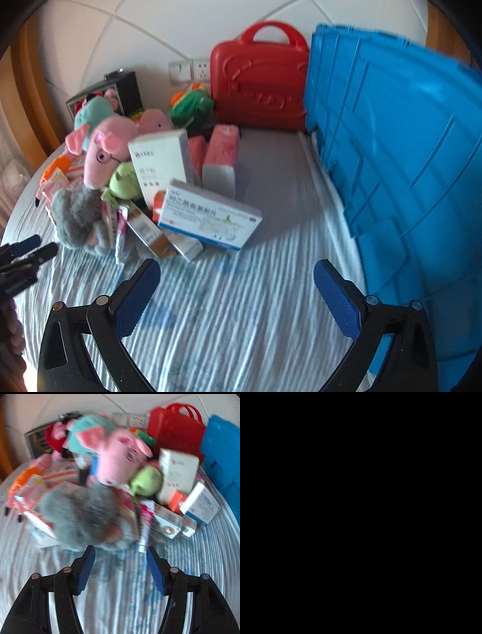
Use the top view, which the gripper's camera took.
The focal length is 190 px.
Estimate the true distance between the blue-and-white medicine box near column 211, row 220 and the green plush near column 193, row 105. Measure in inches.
They're about 12.4 inches apart.
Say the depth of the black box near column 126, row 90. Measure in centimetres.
I'd say 43.0 centimetres.
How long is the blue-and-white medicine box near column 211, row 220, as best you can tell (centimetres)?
I'd say 11.8 centimetres.
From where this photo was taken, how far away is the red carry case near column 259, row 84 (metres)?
Estimated at 0.353 metres.
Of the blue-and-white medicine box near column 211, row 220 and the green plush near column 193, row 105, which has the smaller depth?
The nearer one is the blue-and-white medicine box.
